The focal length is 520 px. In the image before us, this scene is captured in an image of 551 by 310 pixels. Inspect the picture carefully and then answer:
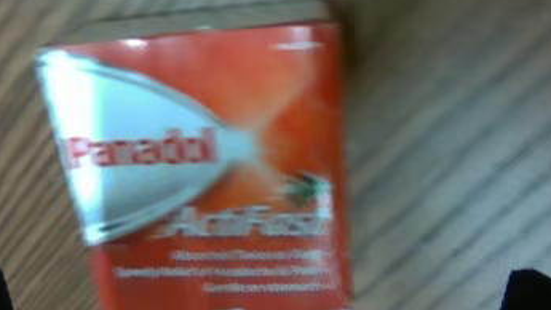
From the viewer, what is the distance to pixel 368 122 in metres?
0.15

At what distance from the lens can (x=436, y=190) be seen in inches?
6.20

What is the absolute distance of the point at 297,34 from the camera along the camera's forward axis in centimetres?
11.0

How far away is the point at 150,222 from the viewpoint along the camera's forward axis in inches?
5.19

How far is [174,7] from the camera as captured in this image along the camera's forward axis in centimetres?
14.1

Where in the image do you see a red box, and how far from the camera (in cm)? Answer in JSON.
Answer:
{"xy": [206, 192], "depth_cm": 12.7}

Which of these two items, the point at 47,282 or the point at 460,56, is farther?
the point at 47,282

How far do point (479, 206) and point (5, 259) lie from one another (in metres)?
0.16

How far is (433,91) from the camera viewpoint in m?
0.15

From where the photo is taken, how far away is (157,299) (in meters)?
0.14

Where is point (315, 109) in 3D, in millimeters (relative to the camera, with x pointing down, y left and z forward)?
(-10, -9, 116)

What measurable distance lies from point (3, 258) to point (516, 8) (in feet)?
0.59

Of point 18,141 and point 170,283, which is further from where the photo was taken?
point 18,141

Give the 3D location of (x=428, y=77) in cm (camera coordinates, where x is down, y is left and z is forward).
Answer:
(-2.2, -4.2, 14.4)

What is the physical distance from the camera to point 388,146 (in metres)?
0.15

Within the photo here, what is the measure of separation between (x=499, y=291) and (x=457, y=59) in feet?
0.25

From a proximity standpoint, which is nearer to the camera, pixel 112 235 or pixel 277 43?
pixel 277 43
